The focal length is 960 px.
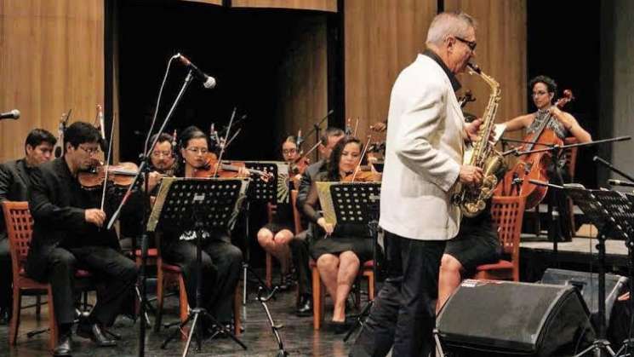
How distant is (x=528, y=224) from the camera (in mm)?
9047

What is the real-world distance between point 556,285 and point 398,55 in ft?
18.2

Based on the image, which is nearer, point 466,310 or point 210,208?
point 466,310

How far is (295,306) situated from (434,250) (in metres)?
3.80

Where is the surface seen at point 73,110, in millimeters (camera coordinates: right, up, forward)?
(-2213, 619, 8750)

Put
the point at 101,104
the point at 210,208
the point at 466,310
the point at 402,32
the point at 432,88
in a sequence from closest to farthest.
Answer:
the point at 432,88, the point at 466,310, the point at 210,208, the point at 101,104, the point at 402,32

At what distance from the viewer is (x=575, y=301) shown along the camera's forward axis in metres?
4.83

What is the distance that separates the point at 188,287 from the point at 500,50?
5758mm

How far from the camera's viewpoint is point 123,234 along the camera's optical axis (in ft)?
26.9

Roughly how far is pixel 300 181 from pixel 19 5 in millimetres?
3177

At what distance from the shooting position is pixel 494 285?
16.5 ft

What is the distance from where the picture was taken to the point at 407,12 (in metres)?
10.6

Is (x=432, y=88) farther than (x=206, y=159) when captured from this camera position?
No

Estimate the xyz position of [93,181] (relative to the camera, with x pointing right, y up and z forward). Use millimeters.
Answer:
(-1435, -16, 6172)

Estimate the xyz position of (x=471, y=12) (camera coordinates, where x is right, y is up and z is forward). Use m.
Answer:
(1.70, 1.84, 10.65)

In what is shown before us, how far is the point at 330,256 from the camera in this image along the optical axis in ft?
22.3

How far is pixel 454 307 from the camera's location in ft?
16.3

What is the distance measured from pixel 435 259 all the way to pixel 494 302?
2.87 ft

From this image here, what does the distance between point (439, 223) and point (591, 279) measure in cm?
186

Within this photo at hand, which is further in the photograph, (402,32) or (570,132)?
(402,32)

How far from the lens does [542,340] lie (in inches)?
181

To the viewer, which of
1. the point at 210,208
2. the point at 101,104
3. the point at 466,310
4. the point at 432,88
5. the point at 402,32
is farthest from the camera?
the point at 402,32

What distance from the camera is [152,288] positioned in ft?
27.4
